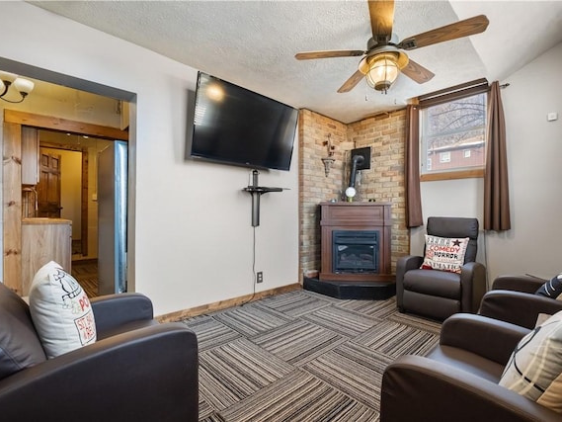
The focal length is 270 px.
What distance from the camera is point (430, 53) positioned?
2.44 metres

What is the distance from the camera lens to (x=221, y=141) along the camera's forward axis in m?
2.86

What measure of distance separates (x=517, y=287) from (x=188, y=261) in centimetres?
285

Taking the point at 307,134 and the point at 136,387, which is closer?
the point at 136,387

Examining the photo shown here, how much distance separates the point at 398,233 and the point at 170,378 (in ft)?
11.3

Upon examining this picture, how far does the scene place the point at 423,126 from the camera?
3618mm

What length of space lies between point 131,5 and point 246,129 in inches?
53.7

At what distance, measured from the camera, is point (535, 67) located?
2.56m

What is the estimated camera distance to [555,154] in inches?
96.2

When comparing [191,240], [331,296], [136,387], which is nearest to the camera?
[136,387]

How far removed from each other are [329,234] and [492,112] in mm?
2283

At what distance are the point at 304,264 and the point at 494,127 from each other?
9.05ft

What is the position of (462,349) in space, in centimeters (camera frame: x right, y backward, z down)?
(87, -126, 66)

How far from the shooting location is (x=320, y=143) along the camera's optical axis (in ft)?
13.2

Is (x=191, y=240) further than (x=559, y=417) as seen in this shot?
Yes

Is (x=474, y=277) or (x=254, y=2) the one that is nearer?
(x=254, y=2)

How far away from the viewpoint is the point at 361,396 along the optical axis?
158cm

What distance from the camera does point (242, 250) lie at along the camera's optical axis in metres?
3.27

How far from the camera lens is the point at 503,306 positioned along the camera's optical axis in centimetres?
159

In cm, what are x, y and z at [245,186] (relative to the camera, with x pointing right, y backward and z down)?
(-42, -330, -30)

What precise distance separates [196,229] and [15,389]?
213 centimetres

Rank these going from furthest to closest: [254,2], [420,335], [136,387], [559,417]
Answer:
[420,335] → [254,2] → [136,387] → [559,417]

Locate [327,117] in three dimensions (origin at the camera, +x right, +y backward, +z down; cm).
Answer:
(72, -414, -143)
